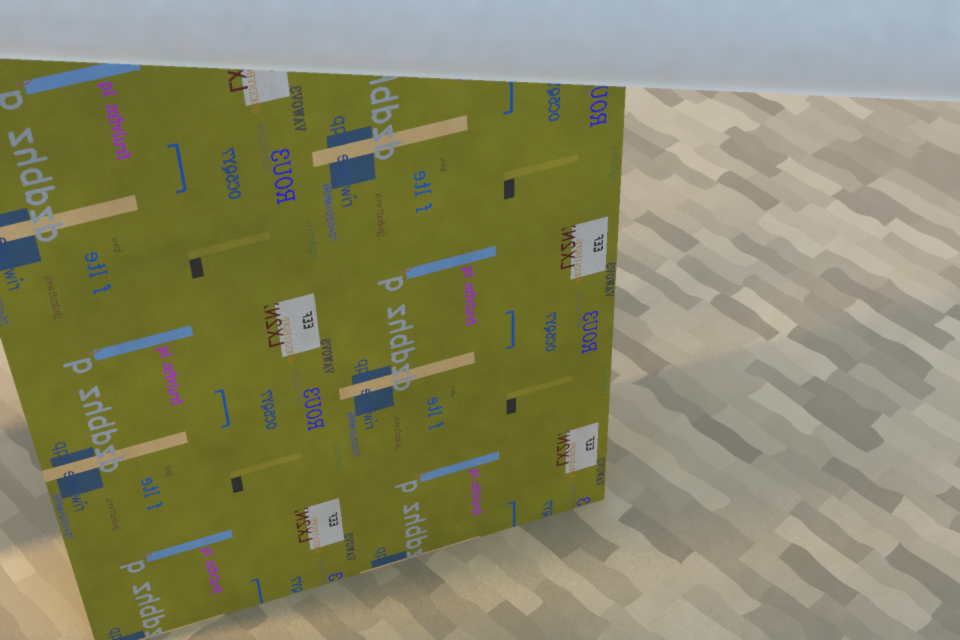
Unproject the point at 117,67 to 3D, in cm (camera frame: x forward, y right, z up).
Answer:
(45.3, -9.9, 6.9)

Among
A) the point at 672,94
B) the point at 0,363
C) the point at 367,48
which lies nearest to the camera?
the point at 367,48

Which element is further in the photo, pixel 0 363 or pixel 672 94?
pixel 672 94

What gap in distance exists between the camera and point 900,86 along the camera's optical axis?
13.27 inches

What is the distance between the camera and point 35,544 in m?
0.655

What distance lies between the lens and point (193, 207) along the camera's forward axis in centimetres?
49.4

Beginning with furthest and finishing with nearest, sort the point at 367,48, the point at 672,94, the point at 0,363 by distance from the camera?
the point at 672,94 → the point at 0,363 → the point at 367,48

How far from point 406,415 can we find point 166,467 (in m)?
0.086

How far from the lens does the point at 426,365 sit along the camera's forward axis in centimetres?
57.6

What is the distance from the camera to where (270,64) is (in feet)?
1.071

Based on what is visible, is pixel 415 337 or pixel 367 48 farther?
pixel 415 337

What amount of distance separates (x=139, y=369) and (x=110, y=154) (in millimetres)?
86

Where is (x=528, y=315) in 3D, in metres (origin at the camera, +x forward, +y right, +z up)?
(0.577, 0.017, 0.002)

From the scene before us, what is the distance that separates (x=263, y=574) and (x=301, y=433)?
0.241 ft

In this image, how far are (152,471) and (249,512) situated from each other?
0.046 metres

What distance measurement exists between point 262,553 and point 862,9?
0.363m

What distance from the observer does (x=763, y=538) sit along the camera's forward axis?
65.0 centimetres

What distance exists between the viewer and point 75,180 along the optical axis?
47.2cm

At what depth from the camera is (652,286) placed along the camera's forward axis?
75.5 cm

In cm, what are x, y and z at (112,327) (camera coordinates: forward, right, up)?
(51.4, -11.4, -0.2)

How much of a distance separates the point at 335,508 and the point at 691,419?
0.553 ft

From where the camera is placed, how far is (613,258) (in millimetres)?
573
